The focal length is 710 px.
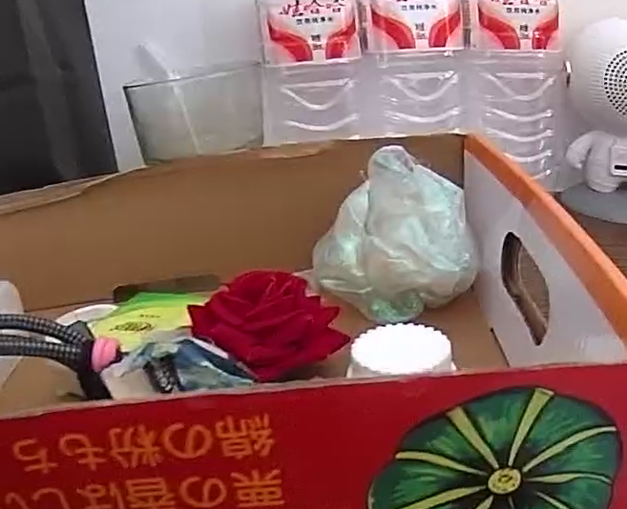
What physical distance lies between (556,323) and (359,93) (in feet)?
0.83

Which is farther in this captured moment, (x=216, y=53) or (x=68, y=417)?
(x=216, y=53)

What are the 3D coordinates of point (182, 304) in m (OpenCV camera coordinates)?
(-0.055, 0.020, 0.299)

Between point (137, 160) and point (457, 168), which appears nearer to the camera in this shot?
point (457, 168)

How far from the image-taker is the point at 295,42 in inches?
16.26

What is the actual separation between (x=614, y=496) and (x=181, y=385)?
0.414 ft

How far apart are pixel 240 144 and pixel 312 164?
0.10 meters

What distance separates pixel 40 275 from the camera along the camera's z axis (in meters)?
0.36

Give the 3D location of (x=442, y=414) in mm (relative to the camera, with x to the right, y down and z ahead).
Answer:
(26, 32, 139)

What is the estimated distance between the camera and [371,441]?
0.466 feet

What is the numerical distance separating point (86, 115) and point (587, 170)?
1.058 feet

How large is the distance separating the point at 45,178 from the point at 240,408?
0.28m

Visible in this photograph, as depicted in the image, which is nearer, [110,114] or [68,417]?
[68,417]

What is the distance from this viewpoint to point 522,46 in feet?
1.35

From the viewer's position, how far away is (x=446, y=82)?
1.391 feet

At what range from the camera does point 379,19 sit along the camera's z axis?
41.1cm

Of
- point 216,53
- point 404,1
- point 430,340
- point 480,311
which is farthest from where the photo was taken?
point 216,53

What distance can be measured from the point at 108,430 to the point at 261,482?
35mm

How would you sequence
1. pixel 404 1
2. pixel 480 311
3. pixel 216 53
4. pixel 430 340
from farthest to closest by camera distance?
pixel 216 53, pixel 404 1, pixel 480 311, pixel 430 340

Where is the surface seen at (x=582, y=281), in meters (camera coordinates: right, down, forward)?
(0.075, 0.005, 0.191)

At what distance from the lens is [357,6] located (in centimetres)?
41.8

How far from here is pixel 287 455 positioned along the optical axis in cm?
14.3

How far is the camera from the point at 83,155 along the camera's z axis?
0.42 meters
